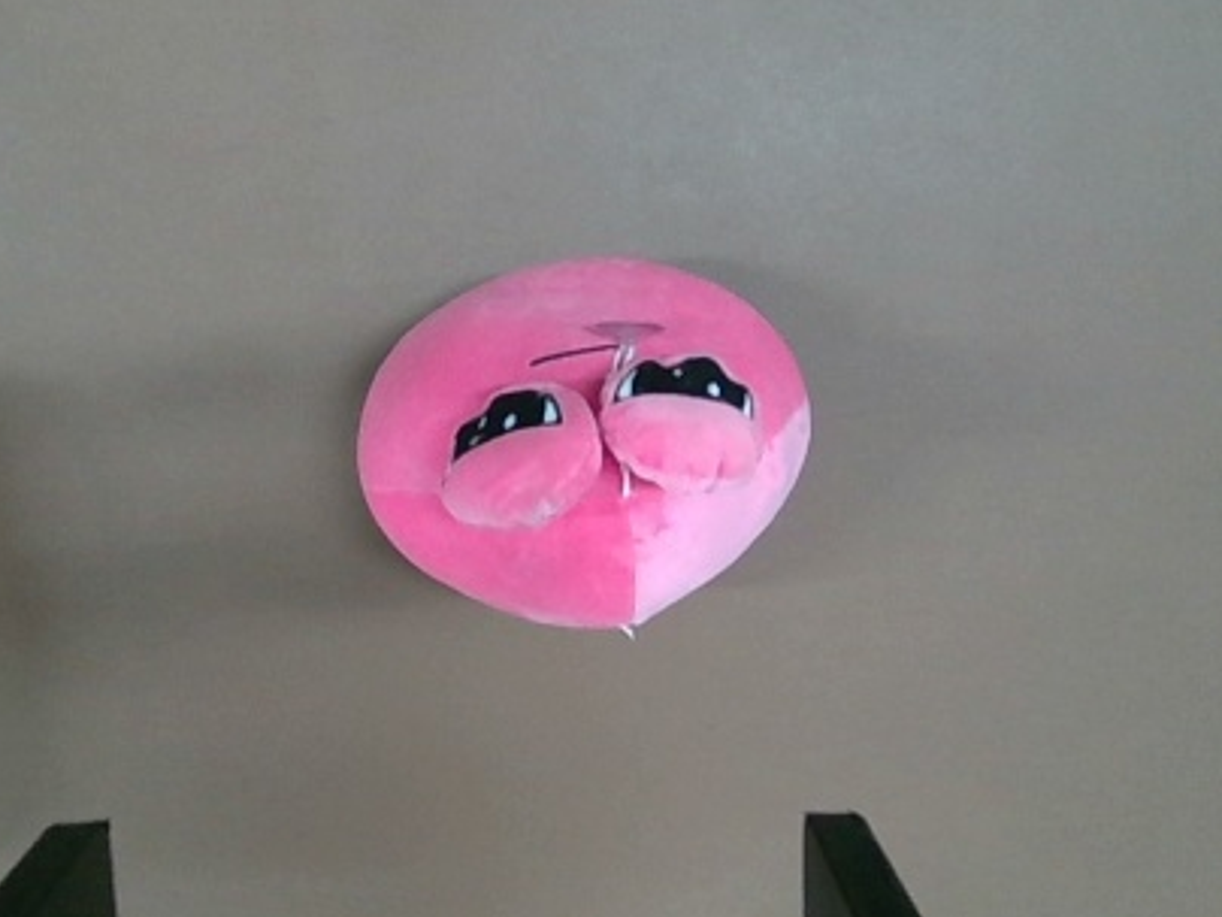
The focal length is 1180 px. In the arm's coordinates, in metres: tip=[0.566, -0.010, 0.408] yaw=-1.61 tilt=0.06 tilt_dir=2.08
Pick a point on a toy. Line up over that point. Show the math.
Toy: at (582, 434)
Spot straight below the gripper: (536, 494)
Gap right in the image: about 0.015 m
Gap up in the image: about 0.018 m
Image right, in the arm's axes = (cos(yaw), sin(yaw)) = (cos(-1.61), sin(-1.61)) = (-0.039, -0.999)
Image up, in the arm's axes = (-sin(yaw), cos(yaw)) = (0.999, -0.039)
Move = gap right * image right + gap up * image up = 0.015 * (-0.039, -0.999) + 0.018 * (0.999, -0.039) = (0.017, -0.016) m
Goal = tip + move = (0.566, -0.010) + (0.017, -0.016) = (0.583, -0.026) m
Distance to move = sqrt(0.017^2 + (-0.016)^2) = 0.023 m
Already lined up (within 0.02 m)? 0.023 >= 0.02, so no
